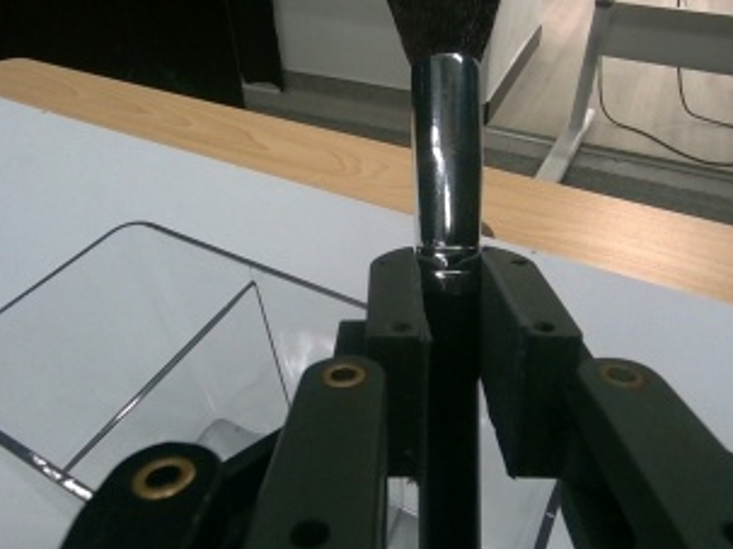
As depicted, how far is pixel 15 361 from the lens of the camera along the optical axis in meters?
0.130

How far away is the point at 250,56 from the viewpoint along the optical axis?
6.189 ft

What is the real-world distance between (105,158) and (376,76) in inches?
60.05

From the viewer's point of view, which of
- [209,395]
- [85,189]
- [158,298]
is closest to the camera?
[209,395]

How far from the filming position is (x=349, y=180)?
0.378m

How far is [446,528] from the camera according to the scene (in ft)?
0.294

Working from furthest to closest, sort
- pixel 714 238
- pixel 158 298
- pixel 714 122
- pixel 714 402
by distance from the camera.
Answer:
pixel 714 122 > pixel 714 238 > pixel 714 402 > pixel 158 298

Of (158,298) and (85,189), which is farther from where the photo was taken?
(85,189)

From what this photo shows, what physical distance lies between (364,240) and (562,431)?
23.1 cm

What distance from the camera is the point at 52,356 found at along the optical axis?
138mm

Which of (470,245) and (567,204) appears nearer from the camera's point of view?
(470,245)

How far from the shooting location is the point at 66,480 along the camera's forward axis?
3.73 inches

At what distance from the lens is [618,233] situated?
1.043 feet

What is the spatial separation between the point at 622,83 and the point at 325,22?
1.068 m

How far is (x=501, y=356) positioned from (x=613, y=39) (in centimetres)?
157.8

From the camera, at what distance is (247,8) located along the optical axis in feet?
5.764

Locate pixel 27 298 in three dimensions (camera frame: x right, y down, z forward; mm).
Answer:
(-80, 6, 129)

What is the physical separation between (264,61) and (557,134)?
3.427 ft

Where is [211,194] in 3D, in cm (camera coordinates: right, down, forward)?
(-9.7, -5.1, 33.9)

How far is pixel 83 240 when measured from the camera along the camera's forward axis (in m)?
0.311

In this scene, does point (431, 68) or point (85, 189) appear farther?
point (85, 189)

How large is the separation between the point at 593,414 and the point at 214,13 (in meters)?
1.399

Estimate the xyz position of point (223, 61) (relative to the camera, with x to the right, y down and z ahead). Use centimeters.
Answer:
(-35.6, -53.6, 133.7)
